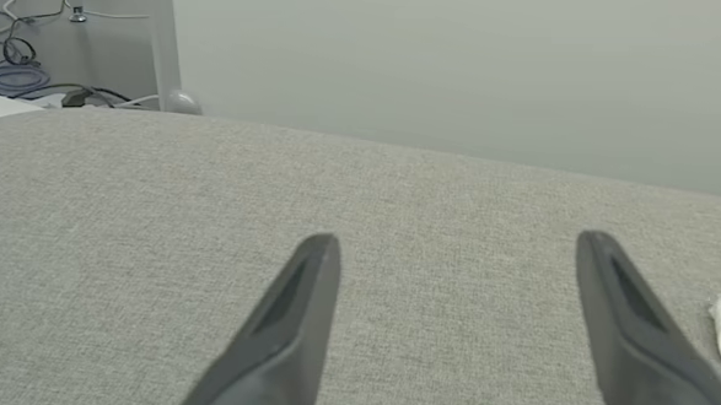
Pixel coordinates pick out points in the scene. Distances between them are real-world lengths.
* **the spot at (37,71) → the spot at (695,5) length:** 124.1 centimetres
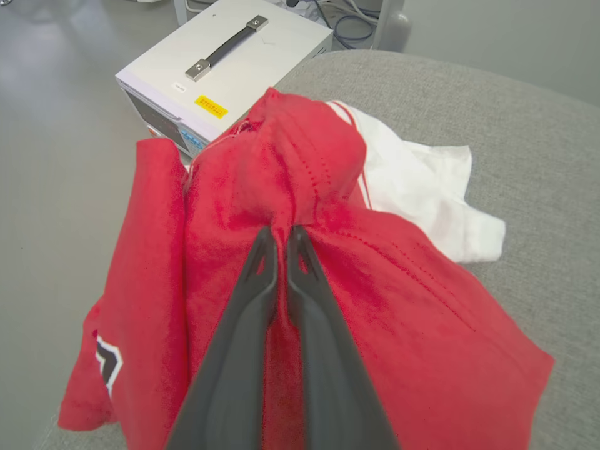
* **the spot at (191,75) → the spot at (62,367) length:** 57.6 centimetres
